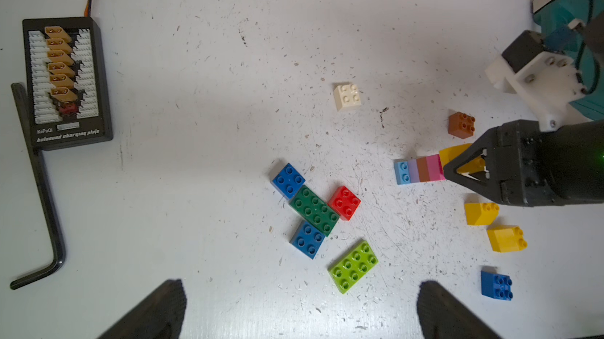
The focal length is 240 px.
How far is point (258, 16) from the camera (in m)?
0.37
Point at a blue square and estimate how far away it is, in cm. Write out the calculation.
Location: (289, 181)
Edge pixels: (279, 192), (298, 172)
Apparent size = sqrt((298 - 279)^2 + (192 - 172)^2) = 28 px
Real size: about 3.3 cm
Distance from the camera = focal length * real size / apparent size = 240 * 3.3 / 28 = 28.3 cm
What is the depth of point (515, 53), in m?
0.23
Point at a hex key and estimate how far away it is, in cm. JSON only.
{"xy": [42, 273], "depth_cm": 24.3}
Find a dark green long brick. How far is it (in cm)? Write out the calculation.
Location: (311, 206)
Edge pixels: (296, 194), (333, 226)
Apparent size = sqrt((333 - 296)^2 + (226 - 194)^2) = 49 px
Real size: about 6.2 cm
Distance from the camera = focal length * real size / apparent size = 240 * 6.2 / 49 = 30.4 cm
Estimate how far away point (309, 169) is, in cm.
33.6
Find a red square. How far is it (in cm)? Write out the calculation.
Location: (344, 202)
Edge pixels: (334, 193), (354, 212)
Apparent size = sqrt((354 - 334)^2 + (212 - 193)^2) = 28 px
Real size: about 3.5 cm
Distance from the camera = focal length * real size / apparent size = 240 * 3.5 / 28 = 30.0 cm
